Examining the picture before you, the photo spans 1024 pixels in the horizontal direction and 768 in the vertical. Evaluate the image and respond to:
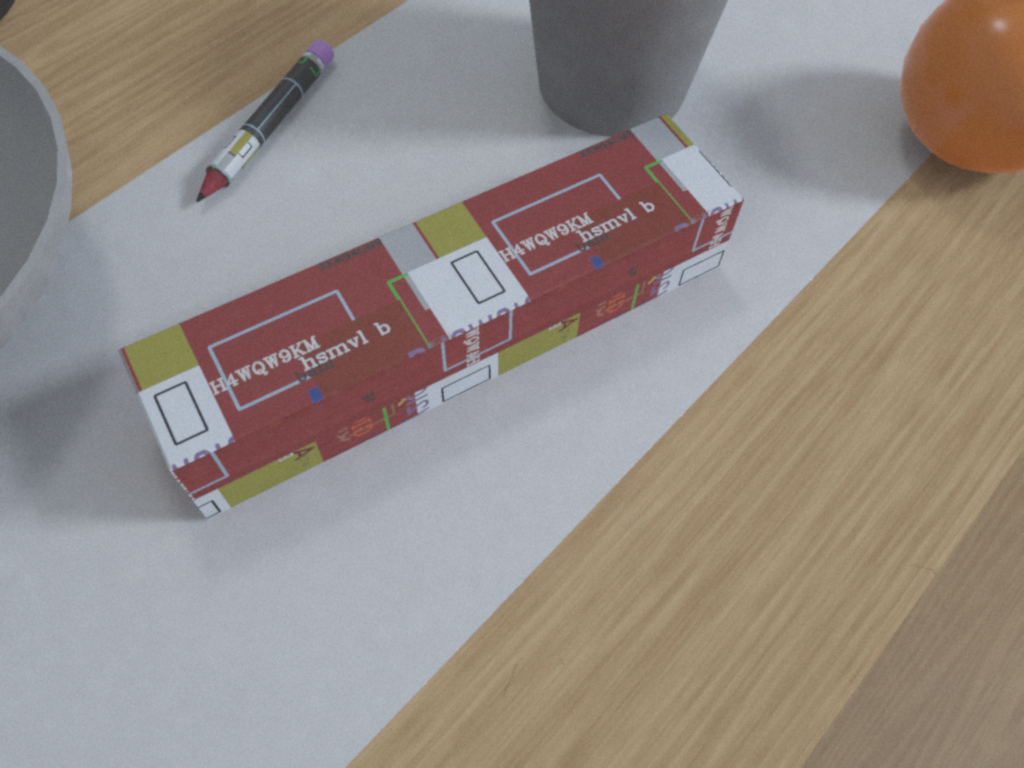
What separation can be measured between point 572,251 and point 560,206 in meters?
0.019

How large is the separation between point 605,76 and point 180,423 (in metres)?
0.198

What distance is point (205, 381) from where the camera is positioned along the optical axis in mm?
264

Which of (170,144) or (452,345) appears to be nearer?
(452,345)

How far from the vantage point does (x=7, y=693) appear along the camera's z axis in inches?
10.15

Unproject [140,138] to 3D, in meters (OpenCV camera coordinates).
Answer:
(-0.151, -0.100, 0.363)

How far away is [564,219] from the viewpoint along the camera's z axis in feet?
0.970

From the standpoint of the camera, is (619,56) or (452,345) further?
(619,56)

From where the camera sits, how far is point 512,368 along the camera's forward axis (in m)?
0.312

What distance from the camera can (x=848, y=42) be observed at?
1.306 ft

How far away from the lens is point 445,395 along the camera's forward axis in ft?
0.990

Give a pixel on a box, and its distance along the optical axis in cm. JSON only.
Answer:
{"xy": [427, 312], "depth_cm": 27.7}

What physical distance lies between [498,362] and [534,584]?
75mm

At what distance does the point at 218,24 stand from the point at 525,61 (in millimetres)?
138

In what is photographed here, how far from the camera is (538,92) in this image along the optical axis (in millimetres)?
379

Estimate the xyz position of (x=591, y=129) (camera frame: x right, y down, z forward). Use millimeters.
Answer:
(33, -104, 366)

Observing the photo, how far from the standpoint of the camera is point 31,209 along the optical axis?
0.324m

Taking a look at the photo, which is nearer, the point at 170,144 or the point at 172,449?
the point at 172,449
